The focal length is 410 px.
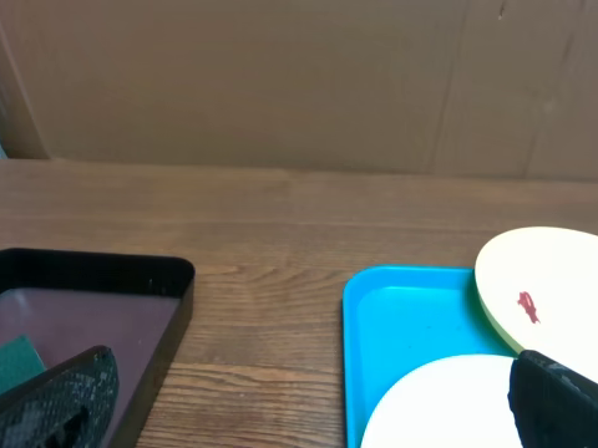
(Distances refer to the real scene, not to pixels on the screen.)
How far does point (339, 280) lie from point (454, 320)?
0.11 m

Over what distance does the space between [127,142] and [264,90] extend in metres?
0.23

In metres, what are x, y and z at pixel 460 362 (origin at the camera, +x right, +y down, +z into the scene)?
(0.108, 0.093, 0.264)

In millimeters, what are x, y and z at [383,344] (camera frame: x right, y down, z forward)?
(66, 95, 315)

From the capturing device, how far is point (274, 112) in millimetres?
581

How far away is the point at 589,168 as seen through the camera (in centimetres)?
58.0

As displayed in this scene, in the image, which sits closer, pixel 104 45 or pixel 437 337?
pixel 437 337

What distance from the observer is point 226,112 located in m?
0.59

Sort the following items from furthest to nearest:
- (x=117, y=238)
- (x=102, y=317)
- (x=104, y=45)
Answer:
(x=104, y=45), (x=117, y=238), (x=102, y=317)

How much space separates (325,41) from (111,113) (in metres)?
0.33

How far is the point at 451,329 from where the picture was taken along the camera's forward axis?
1.077 ft

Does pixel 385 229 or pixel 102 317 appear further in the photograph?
pixel 385 229

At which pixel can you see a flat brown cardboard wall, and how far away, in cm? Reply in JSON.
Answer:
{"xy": [287, 86], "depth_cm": 55.8}

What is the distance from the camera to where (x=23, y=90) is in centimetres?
60.4

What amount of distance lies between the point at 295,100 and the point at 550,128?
36.1 cm

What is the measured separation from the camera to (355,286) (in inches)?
13.99

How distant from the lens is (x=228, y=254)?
42.4 centimetres

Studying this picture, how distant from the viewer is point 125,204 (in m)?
0.52
